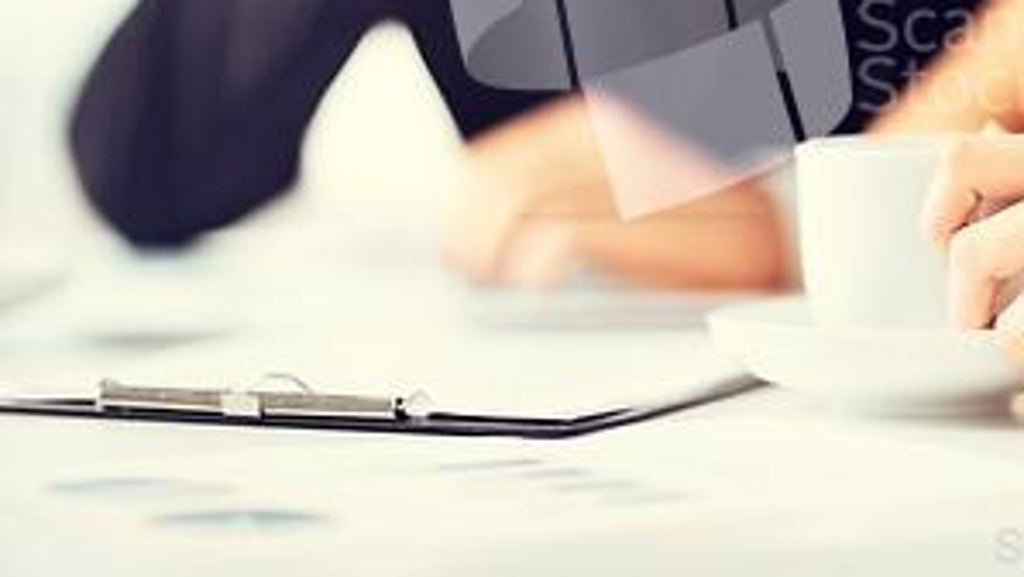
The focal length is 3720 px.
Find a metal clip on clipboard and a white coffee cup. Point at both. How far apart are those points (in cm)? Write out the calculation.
Metal clip on clipboard: at (259, 403), depth ≈ 136.1 cm
White coffee cup: at (871, 231), depth ≈ 136.5 cm
Difference in the image plane ≈ 23.3 cm
Depth difference = 136.5 - 136.1 = 0.4 cm
Distance = √(difference in the image plane² + depth difference²) = √(23.3² + 0.4²) = 23.3 cm
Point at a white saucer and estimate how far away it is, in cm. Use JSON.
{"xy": [867, 362], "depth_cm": 132.5}
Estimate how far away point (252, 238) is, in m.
1.908
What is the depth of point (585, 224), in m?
1.874
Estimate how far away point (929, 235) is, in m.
1.343
